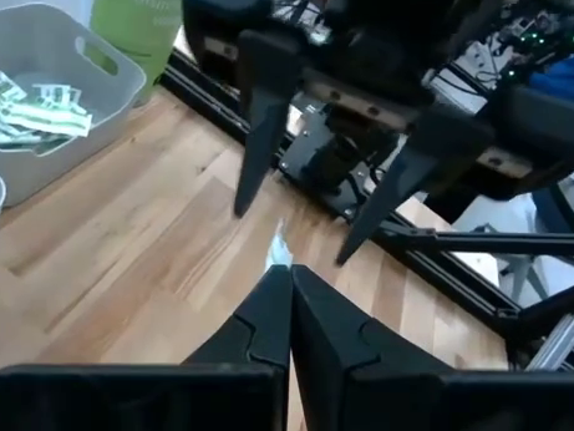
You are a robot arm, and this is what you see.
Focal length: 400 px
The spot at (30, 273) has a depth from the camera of 30.9 cm.
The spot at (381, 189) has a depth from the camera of 17.9 cm.
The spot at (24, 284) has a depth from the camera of 30.2 cm.
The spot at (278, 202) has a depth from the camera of 53.3 cm.
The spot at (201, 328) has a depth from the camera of 36.3 cm.
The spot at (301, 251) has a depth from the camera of 49.9 cm.
